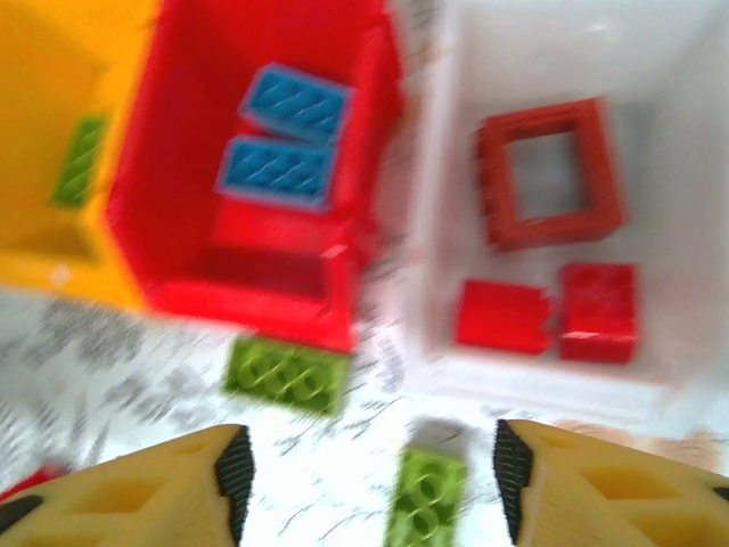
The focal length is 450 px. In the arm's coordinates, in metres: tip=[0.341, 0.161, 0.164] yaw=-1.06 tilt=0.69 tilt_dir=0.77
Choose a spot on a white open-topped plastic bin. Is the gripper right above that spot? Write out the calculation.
White open-topped plastic bin: at (507, 56)
Going straight down, the gripper lands at: (429, 399)
Gap right in the image ≈ 0.051 m
Gap up in the image ≈ 0.164 m
Image right, in the arm's axes = (cos(yaw), sin(yaw)) = (cos(-1.06), sin(-1.06)) = (0.489, -0.872)
Image up, in the arm's axes = (-sin(yaw), cos(yaw)) = (0.872, 0.489)
Move = gap right × image right + gap up × image up = 0.051 × (0.489, -0.872) + 0.164 × (0.872, 0.489) = (0.168, 0.036) m
Target = tip + move = (0.341, 0.161) + (0.168, 0.036) = (0.509, 0.197) m
Distance to move = √(0.168² + 0.036²) = 0.172 m
Lined up (within 0.02 m)? 0.172 ≥ 0.02, so no
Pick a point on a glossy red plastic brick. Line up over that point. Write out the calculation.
Glossy red plastic brick: at (502, 316)
Going straight down, the gripper lands at: (429, 399)
Gap right in the image ≈ 0.039 m
Gap up in the image ≈ 0.039 m
Image right, in the arm's axes = (cos(yaw), sin(yaw)) = (cos(-1.06), sin(-1.06)) = (0.489, -0.872)
Image up, in the arm's axes = (-sin(yaw), cos(yaw)) = (0.872, 0.489)
Move = gap right × image right + gap up × image up = 0.039 × (0.489, -0.872) + 0.039 × (0.872, 0.489) = (0.053, -0.015) m
Target = tip + move = (0.341, 0.161) + (0.053, -0.015) = (0.394, 0.146) m
Distance to move = √(0.053² + (-0.015)²) = 0.055 m
Lined up before the move (within 0.02 m)? 0.055 ≥ 0.02, so no
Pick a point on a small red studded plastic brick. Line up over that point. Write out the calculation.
Small red studded plastic brick: at (598, 329)
Going straight down, the gripper lands at: (429, 399)
Gap right in the image ≈ 0.082 m
Gap up in the image ≈ 0.032 m
Image right, in the arm's axes = (cos(yaw), sin(yaw)) = (cos(-1.06), sin(-1.06)) = (0.489, -0.872)
Image up, in the arm's axes = (-sin(yaw), cos(yaw)) = (0.872, 0.489)
Move = gap right × image right + gap up × image up = 0.082 × (0.489, -0.872) + 0.032 × (0.872, 0.489) = (0.068, -0.056) m
Target = tip + move = (0.341, 0.161) + (0.068, -0.056) = (0.409, 0.105) m
Distance to move = √(0.068² + (-0.056)²) = 0.088 m
Lined up before the move (within 0.02 m)? 0.088 ≥ 0.02, so no
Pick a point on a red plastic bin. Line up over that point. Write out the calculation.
Red plastic bin: at (269, 268)
Going straight down, the gripper lands at: (429, 399)
Gap right in the image ≈ -0.091 m
Gap up in the image ≈ 0.077 m
Image right, in the arm's axes = (cos(yaw), sin(yaw)) = (cos(-1.06), sin(-1.06)) = (0.489, -0.872)
Image up, in the arm's axes = (-sin(yaw), cos(yaw)) = (0.872, 0.489)
Move = gap right × image right + gap up × image up = -0.091 × (0.489, -0.872) + 0.077 × (0.872, 0.489) = (0.023, 0.117) m
Target = tip + move = (0.341, 0.161) + (0.023, 0.117) = (0.364, 0.278) m
Distance to move = √(0.023² + 0.117²) = 0.119 m
Lined up before the move (within 0.02 m)? 0.119 ≥ 0.02, so no
